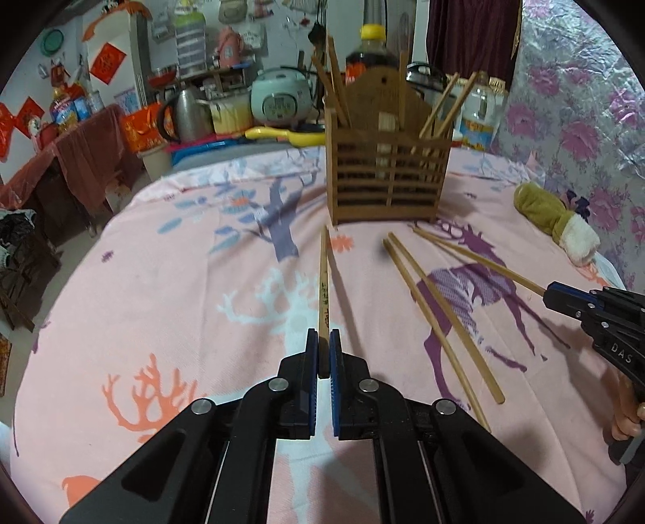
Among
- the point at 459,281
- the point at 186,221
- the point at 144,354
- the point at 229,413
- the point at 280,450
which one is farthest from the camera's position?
the point at 186,221

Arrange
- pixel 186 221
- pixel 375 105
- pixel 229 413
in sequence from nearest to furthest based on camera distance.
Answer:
1. pixel 229 413
2. pixel 375 105
3. pixel 186 221

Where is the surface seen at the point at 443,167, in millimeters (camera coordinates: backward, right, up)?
(-256, 145, 130)

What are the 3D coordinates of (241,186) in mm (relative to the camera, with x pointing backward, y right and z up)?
(-381, -138, 148)

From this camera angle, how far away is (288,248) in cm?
25.8

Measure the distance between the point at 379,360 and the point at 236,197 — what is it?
1.011ft

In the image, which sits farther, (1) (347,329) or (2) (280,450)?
(1) (347,329)

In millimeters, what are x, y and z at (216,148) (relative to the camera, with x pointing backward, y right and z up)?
(-715, -368, 433)

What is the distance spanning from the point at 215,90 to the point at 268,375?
2.014m

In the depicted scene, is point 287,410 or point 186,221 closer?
point 287,410

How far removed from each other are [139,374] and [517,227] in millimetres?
513

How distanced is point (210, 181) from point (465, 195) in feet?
1.511

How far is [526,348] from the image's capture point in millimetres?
164

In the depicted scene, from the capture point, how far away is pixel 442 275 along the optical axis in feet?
0.757

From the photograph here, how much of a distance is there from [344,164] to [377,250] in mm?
100

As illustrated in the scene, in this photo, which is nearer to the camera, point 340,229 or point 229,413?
point 229,413

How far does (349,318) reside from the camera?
0.642ft

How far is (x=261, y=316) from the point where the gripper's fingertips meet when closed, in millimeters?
83

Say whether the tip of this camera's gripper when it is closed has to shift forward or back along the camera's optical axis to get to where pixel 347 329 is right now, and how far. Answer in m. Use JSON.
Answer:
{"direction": "forward", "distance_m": 0.058}

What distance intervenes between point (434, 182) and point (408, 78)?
28.66 inches

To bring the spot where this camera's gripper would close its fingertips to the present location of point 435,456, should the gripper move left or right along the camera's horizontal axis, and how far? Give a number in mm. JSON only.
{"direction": "right", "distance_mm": 31}

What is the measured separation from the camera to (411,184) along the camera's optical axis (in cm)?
27.0

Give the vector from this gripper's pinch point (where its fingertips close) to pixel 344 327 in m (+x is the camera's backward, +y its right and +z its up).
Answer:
(-0.060, 0.016, -0.006)

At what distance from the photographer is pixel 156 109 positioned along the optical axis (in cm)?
115.8

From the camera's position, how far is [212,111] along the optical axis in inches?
26.87

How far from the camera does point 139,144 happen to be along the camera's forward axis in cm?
126.9

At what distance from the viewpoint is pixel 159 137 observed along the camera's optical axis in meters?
1.297
